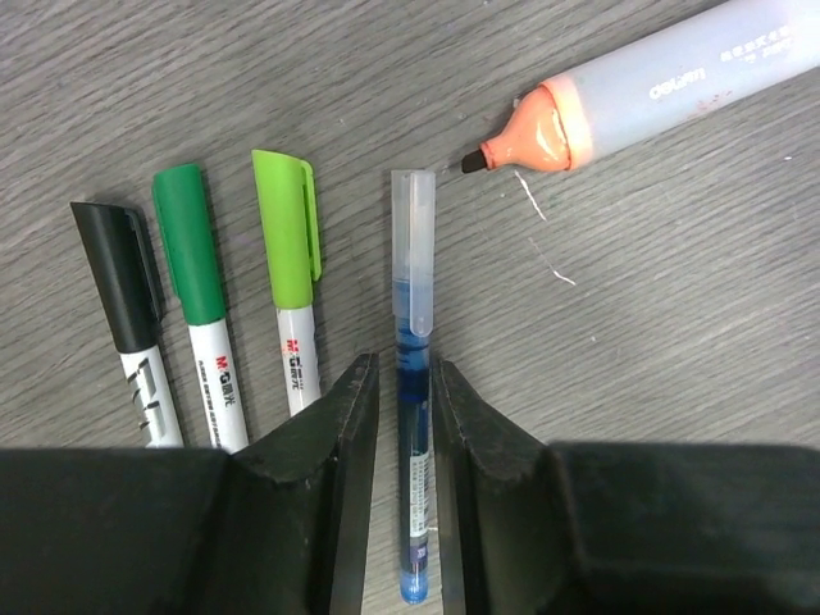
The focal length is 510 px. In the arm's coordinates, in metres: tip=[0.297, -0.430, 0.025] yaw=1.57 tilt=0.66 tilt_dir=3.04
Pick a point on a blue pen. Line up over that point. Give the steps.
Blue pen: at (414, 186)
Spot straight below the gripper: (402, 366)
Offset right in the image ≈ 0.002 m
Offset up in the image ≈ 0.052 m
Image right, in the arm's axes = (cos(yaw), sin(yaw)) = (cos(1.57), sin(1.57)) = (0.001, 1.000)
Image up, in the arm's axes = (-sin(yaw), cos(yaw)) = (-1.000, 0.001)
Move = offset right × image right + offset up × image up = 0.002 × (0.001, 1.000) + 0.052 × (-1.000, 0.001) = (-0.052, 0.002) m
Goal = tip + move = (0.297, -0.430) + (-0.052, 0.002) = (0.245, -0.428) m
Length of the move = √((-0.052)² + 0.002²) = 0.052 m
Lined up to begin with (within 0.02 m)? 0.052 ≥ 0.02, so no
